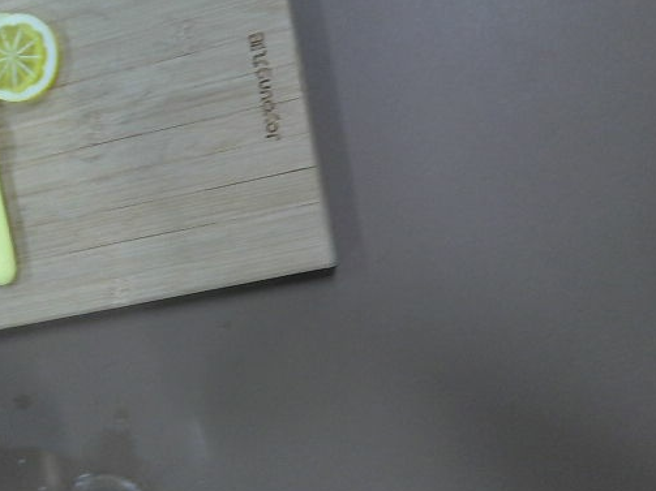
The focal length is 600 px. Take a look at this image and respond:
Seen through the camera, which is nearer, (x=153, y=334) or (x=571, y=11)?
(x=571, y=11)

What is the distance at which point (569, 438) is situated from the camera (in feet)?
1.213

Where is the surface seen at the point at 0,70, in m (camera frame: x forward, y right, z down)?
(0.405, -0.220, -0.117)

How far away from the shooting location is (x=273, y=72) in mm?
385

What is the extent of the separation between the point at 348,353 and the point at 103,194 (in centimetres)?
19.4

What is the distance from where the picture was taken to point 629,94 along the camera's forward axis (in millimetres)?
364

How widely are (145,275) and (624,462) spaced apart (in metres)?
0.323

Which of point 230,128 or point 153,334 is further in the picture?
point 153,334

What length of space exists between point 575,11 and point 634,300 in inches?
7.10

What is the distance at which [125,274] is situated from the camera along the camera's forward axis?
402 mm

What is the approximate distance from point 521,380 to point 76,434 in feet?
1.002

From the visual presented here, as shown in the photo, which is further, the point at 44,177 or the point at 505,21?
the point at 44,177

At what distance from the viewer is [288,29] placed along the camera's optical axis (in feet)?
1.260

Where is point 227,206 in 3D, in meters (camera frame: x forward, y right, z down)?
(0.390, -0.065, -0.025)

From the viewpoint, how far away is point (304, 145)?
0.382 m

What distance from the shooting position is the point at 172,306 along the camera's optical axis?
41.3 centimetres

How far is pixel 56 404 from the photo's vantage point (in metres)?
0.428

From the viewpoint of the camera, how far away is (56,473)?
428 millimetres

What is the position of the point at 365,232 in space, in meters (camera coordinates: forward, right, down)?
(0.391, 0.025, -0.008)

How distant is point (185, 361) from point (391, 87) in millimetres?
229

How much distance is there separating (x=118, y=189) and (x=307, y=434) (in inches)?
8.09
